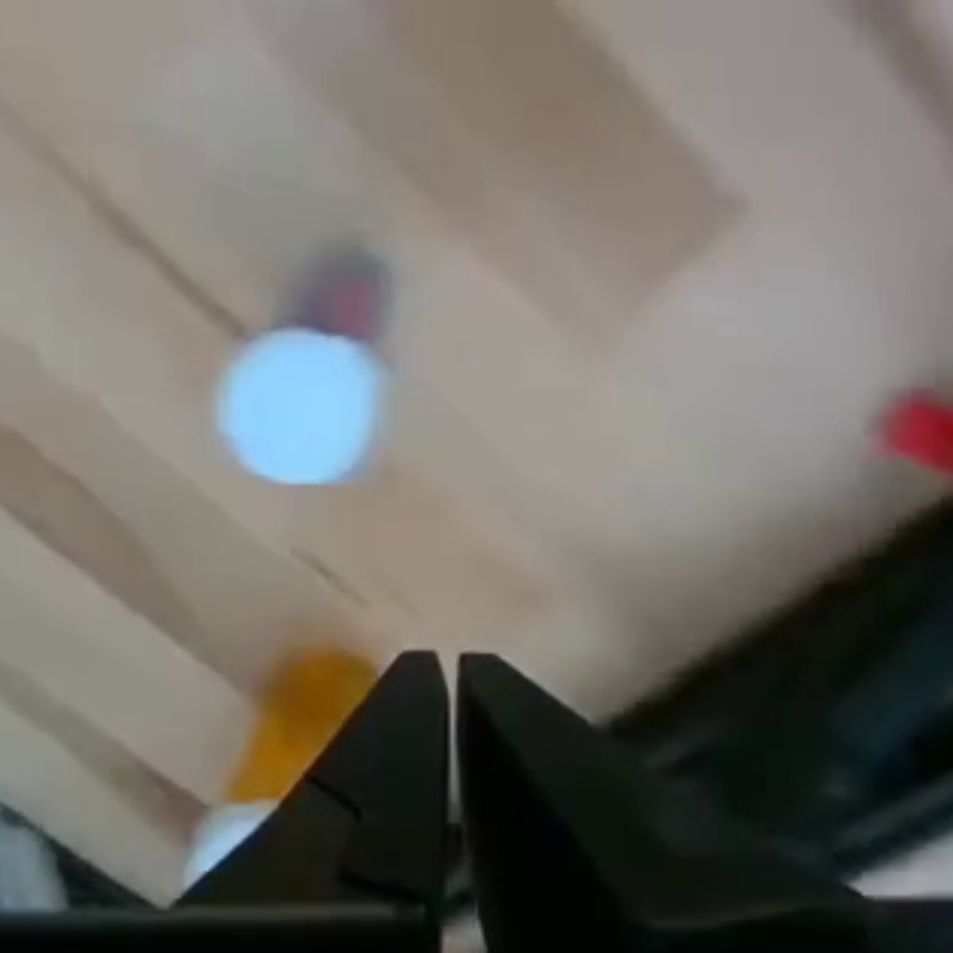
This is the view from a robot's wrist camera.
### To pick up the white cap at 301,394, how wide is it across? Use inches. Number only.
1.1

